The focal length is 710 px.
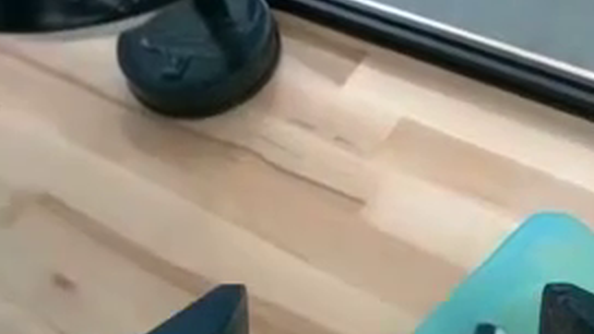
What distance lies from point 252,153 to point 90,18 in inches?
7.90

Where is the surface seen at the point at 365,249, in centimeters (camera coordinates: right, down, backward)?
(4.5, 5.4, -46.1)

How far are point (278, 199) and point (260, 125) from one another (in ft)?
0.227

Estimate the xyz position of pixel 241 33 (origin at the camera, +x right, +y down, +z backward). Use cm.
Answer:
(-4.2, -10.2, -55.6)

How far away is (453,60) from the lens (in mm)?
527

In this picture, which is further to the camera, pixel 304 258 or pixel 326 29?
pixel 326 29

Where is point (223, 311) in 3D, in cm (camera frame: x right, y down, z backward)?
(-1.0, 1.9, -9.4)

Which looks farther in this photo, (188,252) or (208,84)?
(208,84)

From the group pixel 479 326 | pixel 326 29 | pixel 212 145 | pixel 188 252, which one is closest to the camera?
pixel 479 326

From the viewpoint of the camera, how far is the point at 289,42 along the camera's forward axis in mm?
584

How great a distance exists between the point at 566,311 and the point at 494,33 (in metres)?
1.751

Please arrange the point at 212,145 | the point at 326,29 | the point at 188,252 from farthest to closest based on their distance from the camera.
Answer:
1. the point at 326,29
2. the point at 212,145
3. the point at 188,252

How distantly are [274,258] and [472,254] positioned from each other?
5.09 inches

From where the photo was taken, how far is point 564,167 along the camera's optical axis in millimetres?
468

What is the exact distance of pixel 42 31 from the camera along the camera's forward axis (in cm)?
34.1

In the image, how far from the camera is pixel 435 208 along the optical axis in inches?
18.47

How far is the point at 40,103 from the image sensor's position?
596 millimetres

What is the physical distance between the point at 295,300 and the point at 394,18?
0.241 metres

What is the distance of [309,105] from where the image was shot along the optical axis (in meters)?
0.541

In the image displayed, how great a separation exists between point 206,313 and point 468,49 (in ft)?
1.537

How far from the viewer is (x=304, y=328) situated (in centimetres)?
43.7

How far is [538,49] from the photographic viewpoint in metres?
1.698

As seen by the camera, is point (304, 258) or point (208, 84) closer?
point (304, 258)
